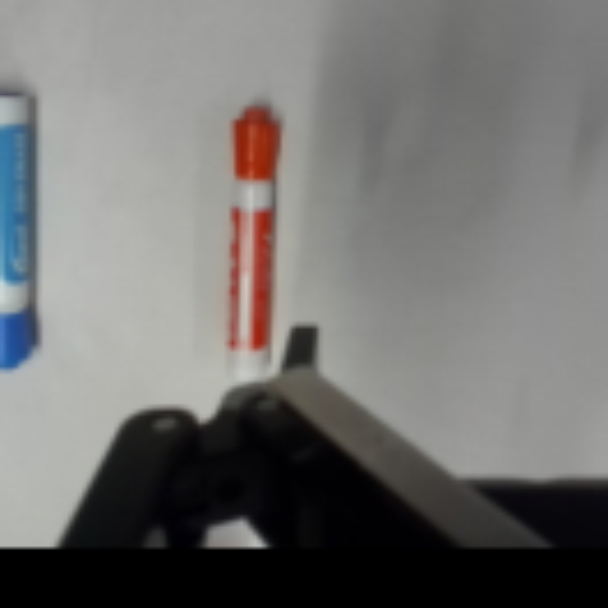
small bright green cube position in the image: Not in the image.
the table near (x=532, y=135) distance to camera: 22.6 centimeters.
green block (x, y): Not visible.
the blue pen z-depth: 24.0 centimeters.
